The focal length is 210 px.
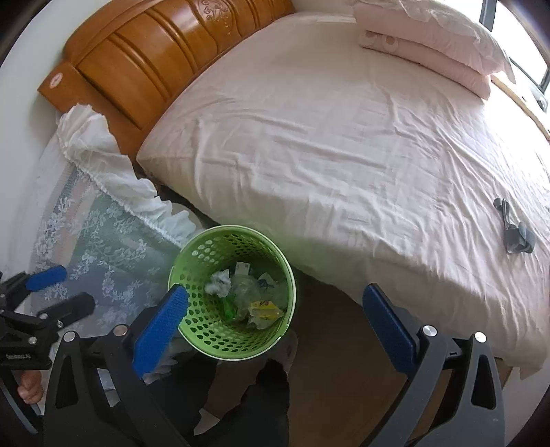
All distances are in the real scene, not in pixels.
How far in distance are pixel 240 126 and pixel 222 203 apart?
0.228 meters

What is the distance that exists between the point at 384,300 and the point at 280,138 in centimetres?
48.3

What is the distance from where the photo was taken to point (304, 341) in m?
0.791

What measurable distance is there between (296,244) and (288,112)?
36.6 centimetres

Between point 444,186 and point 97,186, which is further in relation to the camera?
point 444,186

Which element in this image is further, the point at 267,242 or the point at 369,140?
the point at 369,140

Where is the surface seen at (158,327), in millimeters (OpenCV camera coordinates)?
(-53, 47, 79)

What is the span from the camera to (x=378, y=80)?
0.524 metres

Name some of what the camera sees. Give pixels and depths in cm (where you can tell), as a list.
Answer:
- crumpled newspaper ball (217, 283): 53.1 cm
- yellow snack wrapper (263, 308): 46.4 cm
- wooden headboard (155, 58)
- pink sheet (344, 138): 46.9 cm

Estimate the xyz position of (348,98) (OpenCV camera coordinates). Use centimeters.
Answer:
(21.7, -37.3, 51.2)

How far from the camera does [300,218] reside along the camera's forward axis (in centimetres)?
42.1

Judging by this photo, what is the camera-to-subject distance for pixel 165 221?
40.6 cm

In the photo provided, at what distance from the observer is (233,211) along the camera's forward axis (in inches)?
19.09

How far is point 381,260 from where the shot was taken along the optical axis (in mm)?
363

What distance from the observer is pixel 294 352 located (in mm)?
777

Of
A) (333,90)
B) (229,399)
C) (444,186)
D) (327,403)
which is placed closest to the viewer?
(444,186)

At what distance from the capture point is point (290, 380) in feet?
2.433

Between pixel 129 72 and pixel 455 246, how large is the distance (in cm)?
106.4
